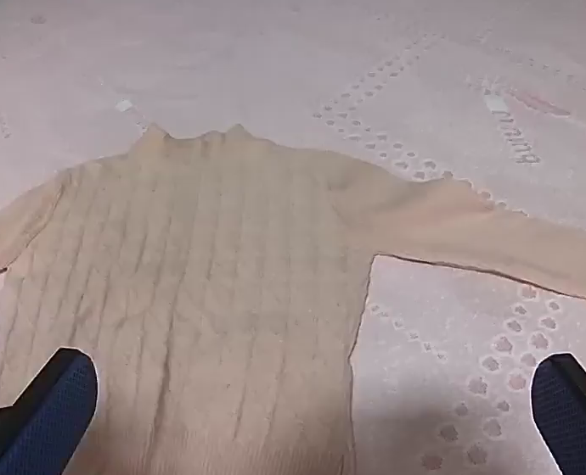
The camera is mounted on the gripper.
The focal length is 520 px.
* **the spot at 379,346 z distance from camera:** 0.427 m
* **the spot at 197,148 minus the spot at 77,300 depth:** 0.166 m
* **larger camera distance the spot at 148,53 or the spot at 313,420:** The spot at 148,53
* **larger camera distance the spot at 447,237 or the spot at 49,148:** The spot at 49,148
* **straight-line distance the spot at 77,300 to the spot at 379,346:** 0.281 m
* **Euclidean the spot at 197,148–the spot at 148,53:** 0.377 m
